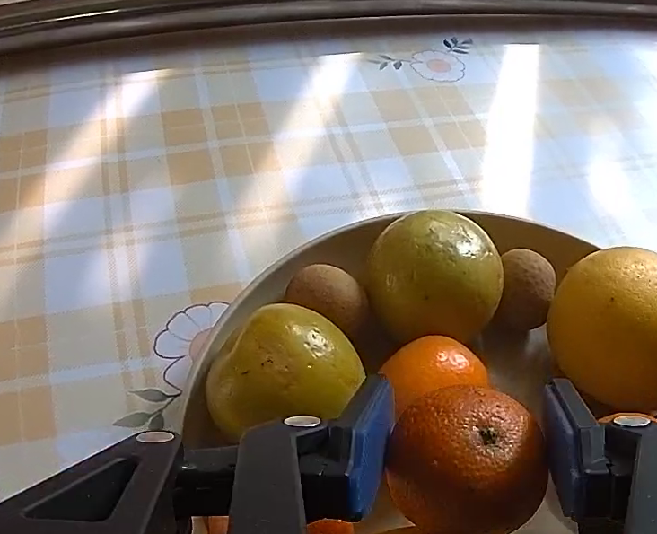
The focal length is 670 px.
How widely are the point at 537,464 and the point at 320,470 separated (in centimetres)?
4.9

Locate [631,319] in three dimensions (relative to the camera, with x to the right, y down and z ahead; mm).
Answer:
(94, 17, 195)

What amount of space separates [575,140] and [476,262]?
15.1 centimetres

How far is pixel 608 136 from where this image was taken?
0.334 meters

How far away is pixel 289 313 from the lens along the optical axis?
193mm

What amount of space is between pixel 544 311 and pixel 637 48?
0.264 meters

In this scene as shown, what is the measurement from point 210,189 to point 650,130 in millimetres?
242

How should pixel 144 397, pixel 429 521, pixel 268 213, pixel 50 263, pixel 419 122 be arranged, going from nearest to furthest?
pixel 429 521 < pixel 144 397 < pixel 50 263 < pixel 268 213 < pixel 419 122

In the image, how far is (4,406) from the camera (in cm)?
21.2

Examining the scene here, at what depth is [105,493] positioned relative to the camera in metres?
0.091

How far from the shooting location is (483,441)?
0.426ft

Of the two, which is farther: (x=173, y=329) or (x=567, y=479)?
(x=173, y=329)

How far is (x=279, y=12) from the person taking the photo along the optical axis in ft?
1.150

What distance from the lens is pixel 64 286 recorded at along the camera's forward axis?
0.804ft

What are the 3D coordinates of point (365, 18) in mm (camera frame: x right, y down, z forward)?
(18, -146, 378)

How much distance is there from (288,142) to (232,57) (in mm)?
71

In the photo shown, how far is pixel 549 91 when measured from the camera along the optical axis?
1.158ft

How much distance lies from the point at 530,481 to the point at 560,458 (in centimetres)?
1.2

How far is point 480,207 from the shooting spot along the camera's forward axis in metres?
0.292

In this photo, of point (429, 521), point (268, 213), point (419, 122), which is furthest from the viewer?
point (419, 122)

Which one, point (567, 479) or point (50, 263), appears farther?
point (50, 263)

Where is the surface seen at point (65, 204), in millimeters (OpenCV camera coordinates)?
(-113, -25, 270)
